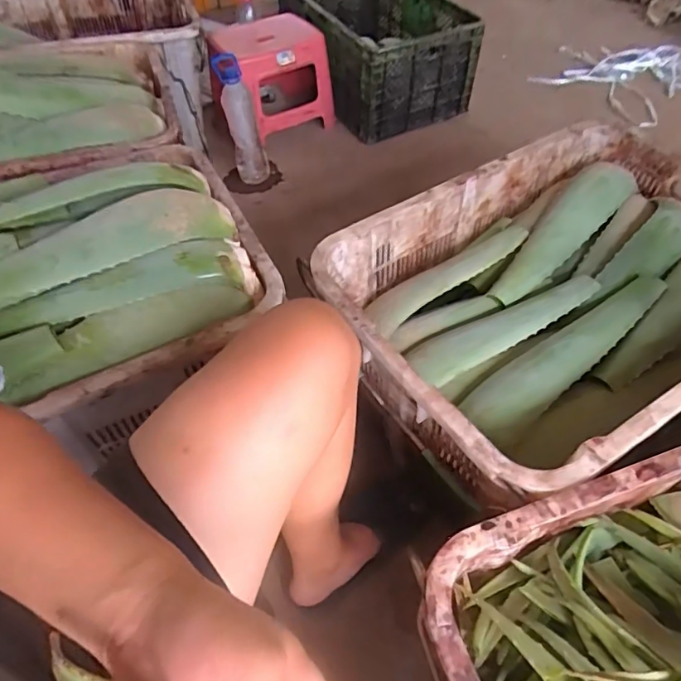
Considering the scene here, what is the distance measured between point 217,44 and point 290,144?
0.346m

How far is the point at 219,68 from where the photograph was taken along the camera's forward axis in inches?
51.65

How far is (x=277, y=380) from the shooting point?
0.445m

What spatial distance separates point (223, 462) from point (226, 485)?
19 mm

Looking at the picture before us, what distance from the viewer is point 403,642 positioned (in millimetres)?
774

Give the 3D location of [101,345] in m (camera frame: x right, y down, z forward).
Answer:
(-0.298, 0.006, 0.659)

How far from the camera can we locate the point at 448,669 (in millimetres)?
442

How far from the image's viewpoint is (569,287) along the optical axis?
33.44 inches

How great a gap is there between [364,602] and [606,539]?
0.409 metres

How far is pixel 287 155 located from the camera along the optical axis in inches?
63.64

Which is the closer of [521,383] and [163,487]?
[163,487]

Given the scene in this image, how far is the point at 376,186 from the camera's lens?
148.1 cm

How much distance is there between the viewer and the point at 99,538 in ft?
0.961

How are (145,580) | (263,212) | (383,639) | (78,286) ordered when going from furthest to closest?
1. (263,212)
2. (383,639)
3. (78,286)
4. (145,580)

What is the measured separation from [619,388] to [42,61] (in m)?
1.254

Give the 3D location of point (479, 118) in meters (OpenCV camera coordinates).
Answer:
(0.470, -0.750, 1.786)

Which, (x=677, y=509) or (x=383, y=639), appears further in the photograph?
(x=383, y=639)

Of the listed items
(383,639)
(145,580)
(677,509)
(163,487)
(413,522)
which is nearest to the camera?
(145,580)

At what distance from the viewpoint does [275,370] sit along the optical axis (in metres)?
0.445

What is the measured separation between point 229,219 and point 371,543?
0.536 metres

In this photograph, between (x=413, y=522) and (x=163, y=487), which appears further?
(x=413, y=522)

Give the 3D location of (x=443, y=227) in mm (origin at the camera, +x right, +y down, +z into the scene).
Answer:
(181, -199, 928)

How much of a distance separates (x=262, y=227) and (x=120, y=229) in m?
0.737
